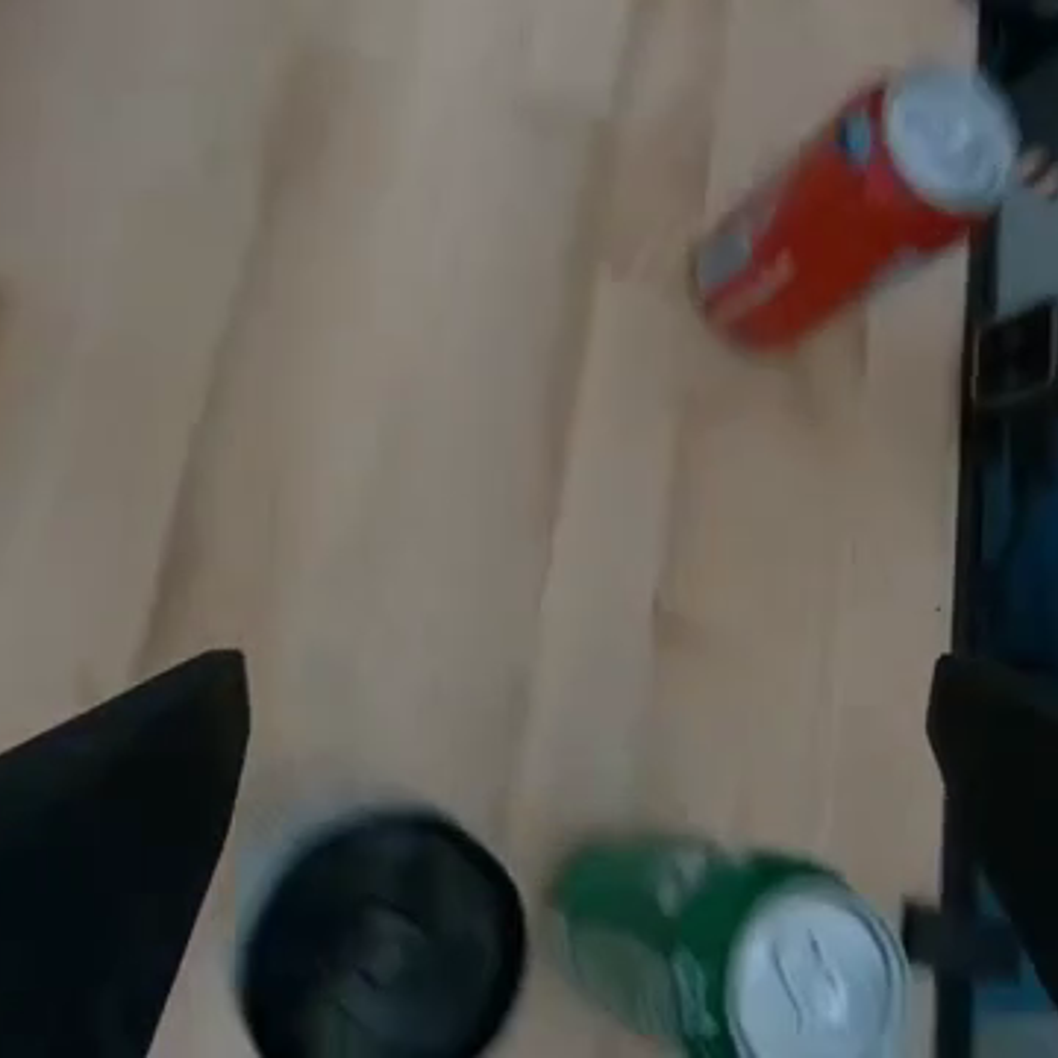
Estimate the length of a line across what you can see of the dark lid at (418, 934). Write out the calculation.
Actual size ≈ 5.3 cm
Edge pixels: (248, 934), (524, 934)
Size in pixels = 524 - 248 = 276 px
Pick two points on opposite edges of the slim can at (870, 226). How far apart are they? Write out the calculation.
Actual size ≈ 5.6 cm
Edge pixels: (805, 147), (906, 270)
Size in pixels = √((906 - 805)² + (270 - 147)²) = 159 px
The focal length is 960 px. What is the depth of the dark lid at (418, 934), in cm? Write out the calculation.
Depth = focal length × actual size / size in pixels = 960 × 5.3 / 276 = 18.4 cm
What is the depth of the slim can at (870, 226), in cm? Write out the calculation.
Depth = focal length × actual size / size in pixels = 960 × 5.6 / 159 = 33.8 cm
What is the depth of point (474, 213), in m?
0.392
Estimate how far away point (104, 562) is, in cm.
31.8
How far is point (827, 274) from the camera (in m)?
0.356
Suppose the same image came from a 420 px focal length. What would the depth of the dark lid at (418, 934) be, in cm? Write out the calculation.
Depth = focal length × actual size / size in pixels = 420 × 5.3 / 276 = 8.1 cm
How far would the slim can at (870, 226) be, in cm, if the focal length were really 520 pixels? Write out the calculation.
Depth = focal length × actual size / size in pixels = 520 × 5.6 / 159 = 18.3 cm
